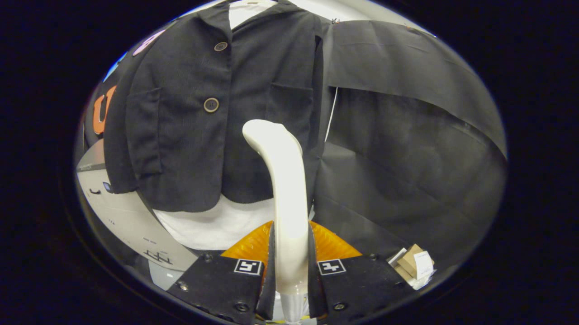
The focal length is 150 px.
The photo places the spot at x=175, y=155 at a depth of 16.0 centimeters.
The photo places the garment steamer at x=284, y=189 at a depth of 13.1 centimeters.
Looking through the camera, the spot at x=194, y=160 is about 18.0 centimeters away.
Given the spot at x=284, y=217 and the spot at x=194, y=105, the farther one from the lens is the spot at x=194, y=105.
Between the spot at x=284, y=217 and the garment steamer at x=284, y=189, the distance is 2.9 centimeters.
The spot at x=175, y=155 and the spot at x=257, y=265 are 19.8 centimeters apart.
